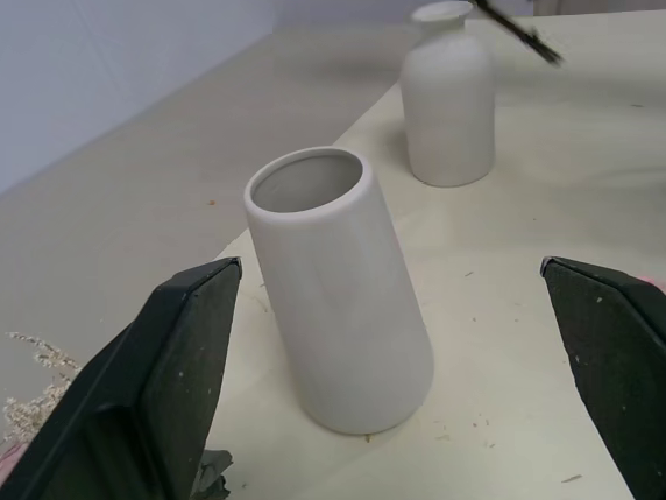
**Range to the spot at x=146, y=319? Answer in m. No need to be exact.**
Roughly 0.07 m from the viewpoint.

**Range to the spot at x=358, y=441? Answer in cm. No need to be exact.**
About 24 cm.

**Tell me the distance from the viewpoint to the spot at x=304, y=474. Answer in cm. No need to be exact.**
I'd estimate 24 cm.

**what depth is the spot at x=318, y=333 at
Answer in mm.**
200 mm or so.

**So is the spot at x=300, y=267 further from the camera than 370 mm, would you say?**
no

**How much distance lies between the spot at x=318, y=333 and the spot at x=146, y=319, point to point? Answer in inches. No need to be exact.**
My estimate is 5 in.

